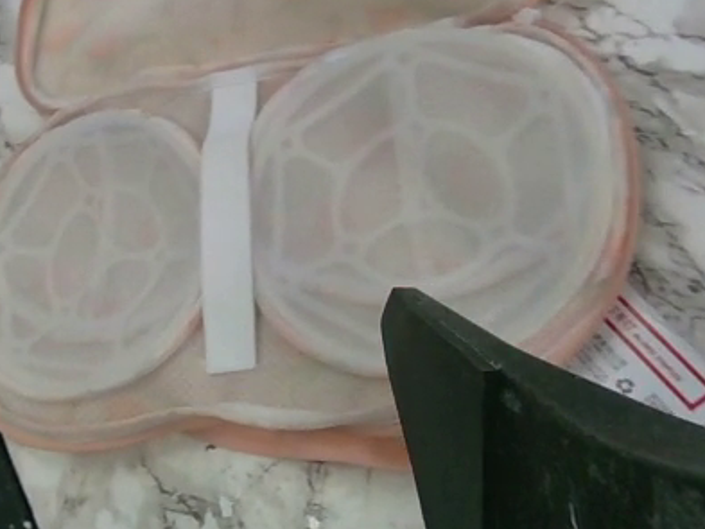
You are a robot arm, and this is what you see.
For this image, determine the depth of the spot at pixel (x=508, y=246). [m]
Approximately 0.310 m.

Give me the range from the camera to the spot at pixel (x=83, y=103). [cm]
39.6 cm from the camera.

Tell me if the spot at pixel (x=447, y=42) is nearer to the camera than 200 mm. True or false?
False

